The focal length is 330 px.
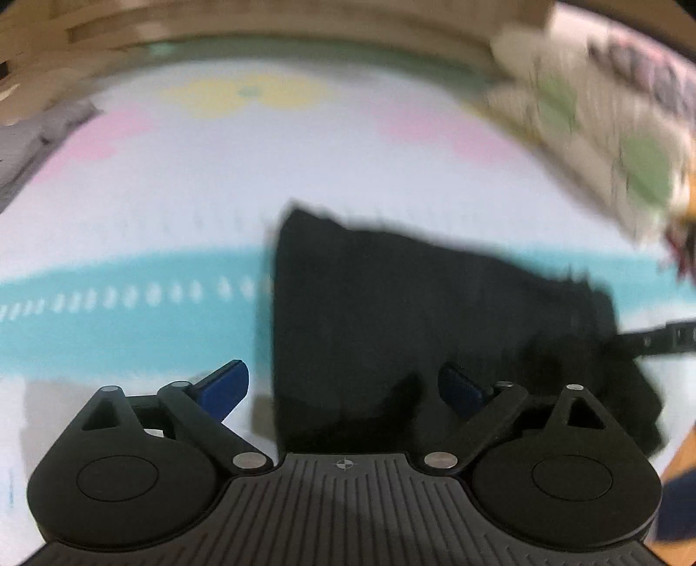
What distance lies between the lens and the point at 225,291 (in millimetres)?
213

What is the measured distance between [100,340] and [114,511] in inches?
6.85

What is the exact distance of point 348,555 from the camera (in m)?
0.04

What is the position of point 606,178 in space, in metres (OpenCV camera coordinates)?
(0.483, -0.213, 0.423)

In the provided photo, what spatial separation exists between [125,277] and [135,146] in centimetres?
24.8

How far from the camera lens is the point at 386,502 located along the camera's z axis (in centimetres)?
5.1

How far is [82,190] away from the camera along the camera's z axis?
259 mm

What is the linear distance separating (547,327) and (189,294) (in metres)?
0.26

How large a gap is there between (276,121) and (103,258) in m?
0.32

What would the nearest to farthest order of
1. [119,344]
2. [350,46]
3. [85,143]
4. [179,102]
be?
1. [119,344]
2. [85,143]
3. [179,102]
4. [350,46]

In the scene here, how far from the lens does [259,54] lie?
753mm

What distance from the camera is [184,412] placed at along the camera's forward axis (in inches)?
3.12

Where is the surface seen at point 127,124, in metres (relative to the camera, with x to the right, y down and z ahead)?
(-0.337, -0.265, 0.372)

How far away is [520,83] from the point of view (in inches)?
22.81

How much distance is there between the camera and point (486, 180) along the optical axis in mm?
404

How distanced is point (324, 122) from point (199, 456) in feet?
1.57

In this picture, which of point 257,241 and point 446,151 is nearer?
point 257,241

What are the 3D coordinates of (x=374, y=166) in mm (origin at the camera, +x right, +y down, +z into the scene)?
(37, -154, 369)

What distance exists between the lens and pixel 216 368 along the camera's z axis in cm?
17.6

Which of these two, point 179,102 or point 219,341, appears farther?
point 179,102

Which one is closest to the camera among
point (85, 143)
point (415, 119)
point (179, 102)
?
point (85, 143)

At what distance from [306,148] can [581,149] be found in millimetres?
527

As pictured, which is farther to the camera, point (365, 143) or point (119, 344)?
point (365, 143)
